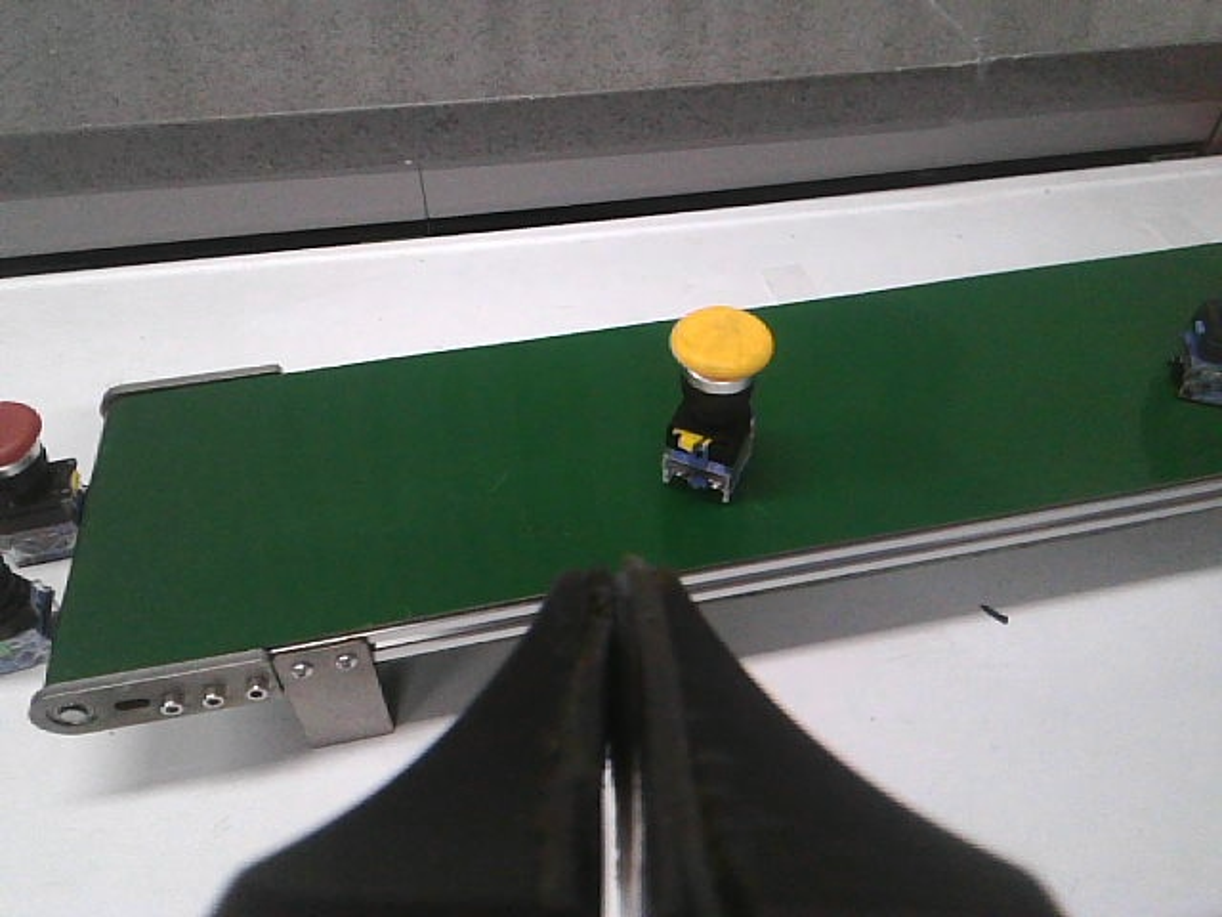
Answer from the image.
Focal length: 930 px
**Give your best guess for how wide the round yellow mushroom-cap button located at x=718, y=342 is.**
3.8 cm.

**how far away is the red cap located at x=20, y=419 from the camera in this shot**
40.8 cm.

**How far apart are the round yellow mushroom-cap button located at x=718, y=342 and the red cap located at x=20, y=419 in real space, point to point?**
30.4 cm.

